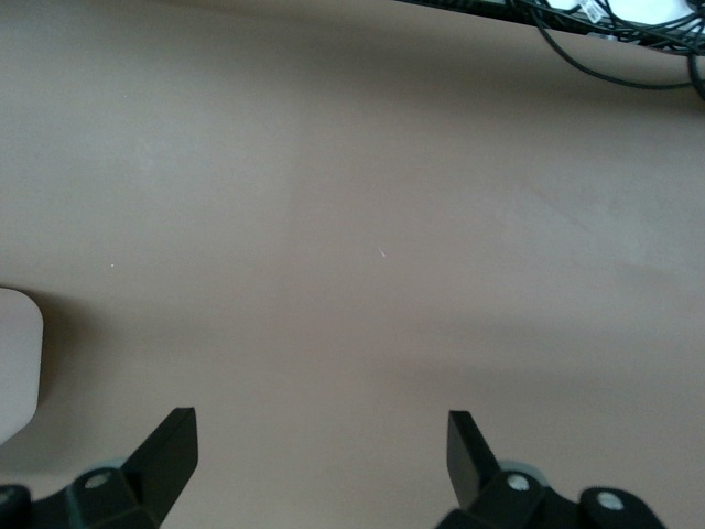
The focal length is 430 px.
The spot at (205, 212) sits 56.0 centimeters from the camera.
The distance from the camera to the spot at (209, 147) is 55.4 centimeters.
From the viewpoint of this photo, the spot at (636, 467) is 59.9 centimeters away.
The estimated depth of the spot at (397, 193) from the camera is 56.4 centimeters.
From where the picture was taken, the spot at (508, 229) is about 57.1 centimeters away.
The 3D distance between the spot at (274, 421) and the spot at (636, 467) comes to 51.5 centimeters.
